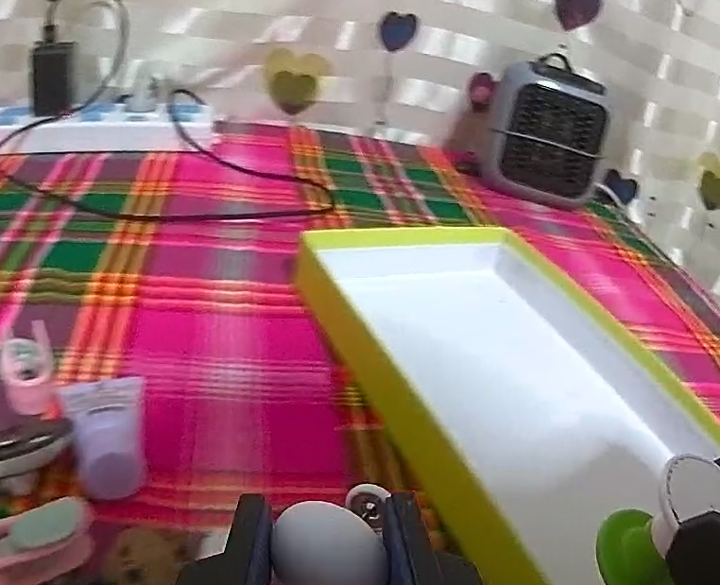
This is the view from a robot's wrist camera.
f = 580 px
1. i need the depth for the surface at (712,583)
approximately 9.4 cm
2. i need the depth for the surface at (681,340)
approximately 38.3 cm
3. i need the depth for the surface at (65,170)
approximately 42.7 cm
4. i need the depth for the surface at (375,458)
approximately 23.3 cm
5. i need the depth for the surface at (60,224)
approximately 34.7 cm
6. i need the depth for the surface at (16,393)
approximately 20.6 cm
